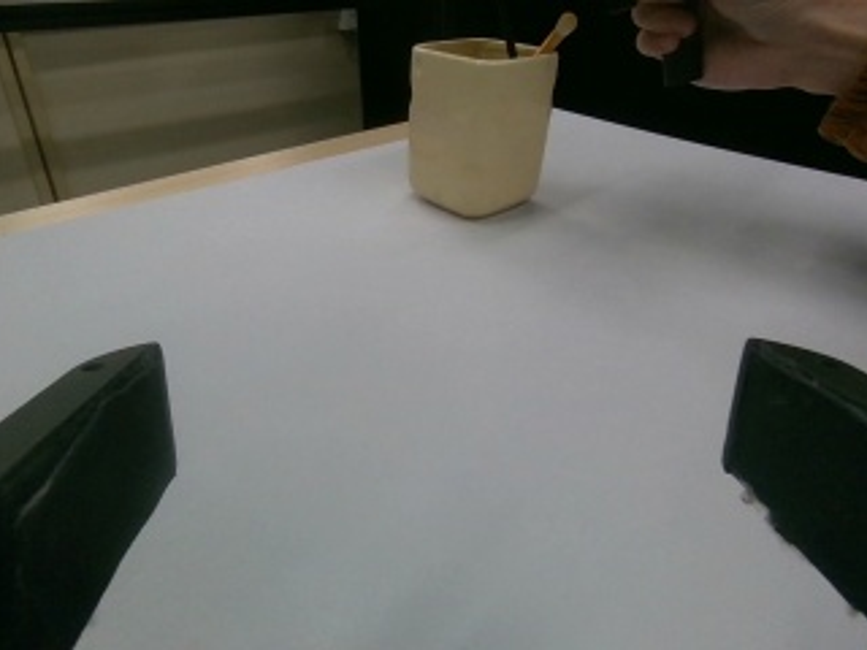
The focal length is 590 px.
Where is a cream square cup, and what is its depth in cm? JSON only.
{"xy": [480, 90], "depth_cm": 37.9}
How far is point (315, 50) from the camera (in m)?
1.737
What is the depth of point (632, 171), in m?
0.533
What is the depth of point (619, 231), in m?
0.425
